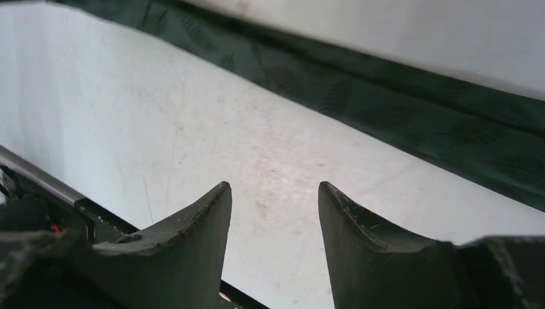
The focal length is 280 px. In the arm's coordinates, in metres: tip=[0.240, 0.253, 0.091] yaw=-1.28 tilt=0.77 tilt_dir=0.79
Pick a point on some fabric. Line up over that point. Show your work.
Fabric: at (470, 127)
Going straight down, the gripper lands at: (319, 155)
Error right in the picture: about 0.098 m
Error up in the picture: about 0.028 m
Picture right, in the arm's axes = (cos(yaw), sin(yaw)) = (cos(-1.28), sin(-1.28)) = (0.287, -0.958)
Picture up, in the arm's axes = (-sin(yaw), cos(yaw)) = (0.958, 0.287)
Move = error right * picture right + error up * picture up = 0.098 * (0.287, -0.958) + 0.028 * (0.958, 0.287) = (0.055, -0.086) m
Target = tip + move = (0.240, 0.253) + (0.055, -0.086) = (0.295, 0.167) m
Distance to move = sqrt(0.055^2 + (-0.086)^2) = 0.102 m
Already lined up (within 0.02 m)? 0.102 >= 0.02, so no
